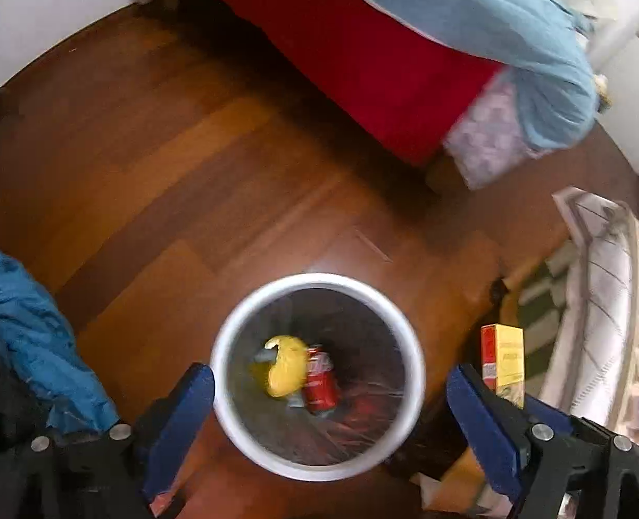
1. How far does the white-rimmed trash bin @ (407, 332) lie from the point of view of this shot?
Looking through the camera, the white-rimmed trash bin @ (407, 332) is about 14.9 inches away.
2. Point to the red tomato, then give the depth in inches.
I'd need a view that shows the red tomato, and this one doesn't.
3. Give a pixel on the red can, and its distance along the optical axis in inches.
(320, 384), 19.8 inches
